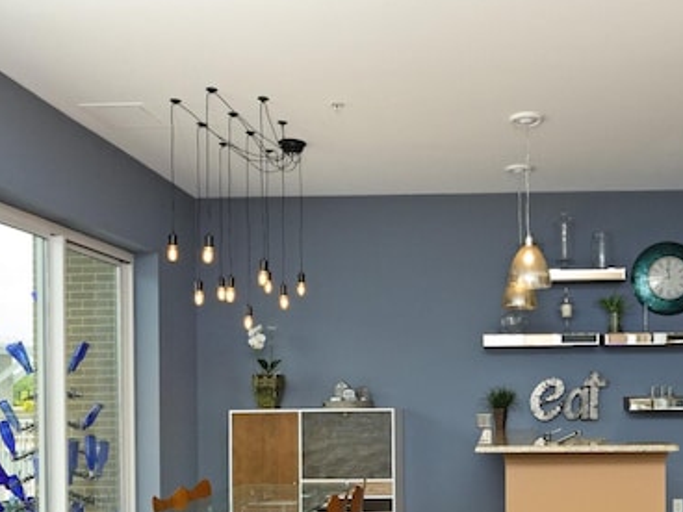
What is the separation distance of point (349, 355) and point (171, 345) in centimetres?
138

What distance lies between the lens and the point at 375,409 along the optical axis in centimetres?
710

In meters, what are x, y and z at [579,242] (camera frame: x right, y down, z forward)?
(1.94, -0.11, 7.27)

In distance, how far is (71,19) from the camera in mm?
4247

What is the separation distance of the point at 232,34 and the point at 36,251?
2.05 meters

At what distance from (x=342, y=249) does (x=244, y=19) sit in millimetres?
3573

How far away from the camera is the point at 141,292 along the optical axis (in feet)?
22.7

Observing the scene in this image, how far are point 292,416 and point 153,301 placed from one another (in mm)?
1316

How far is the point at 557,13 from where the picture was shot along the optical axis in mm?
3921

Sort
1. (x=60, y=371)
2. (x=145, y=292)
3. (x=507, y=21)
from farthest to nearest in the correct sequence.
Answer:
(x=145, y=292)
(x=60, y=371)
(x=507, y=21)

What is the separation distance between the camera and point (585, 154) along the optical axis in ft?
20.2

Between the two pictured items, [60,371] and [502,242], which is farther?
[502,242]

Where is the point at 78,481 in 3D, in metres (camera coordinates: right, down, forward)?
(-1.62, 1.44, 5.88)

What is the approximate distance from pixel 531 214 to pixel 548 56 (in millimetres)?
3077

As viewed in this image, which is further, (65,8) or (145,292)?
(145,292)

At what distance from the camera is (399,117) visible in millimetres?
5454

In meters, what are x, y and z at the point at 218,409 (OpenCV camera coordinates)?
(-0.98, 1.27, 7.55)

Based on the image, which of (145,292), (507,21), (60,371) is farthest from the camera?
(145,292)

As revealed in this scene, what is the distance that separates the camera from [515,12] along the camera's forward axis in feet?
12.9

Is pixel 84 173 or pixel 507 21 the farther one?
pixel 84 173

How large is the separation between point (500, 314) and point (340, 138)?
222cm

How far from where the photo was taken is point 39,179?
5.23 meters

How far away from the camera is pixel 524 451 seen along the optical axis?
15.7 feet
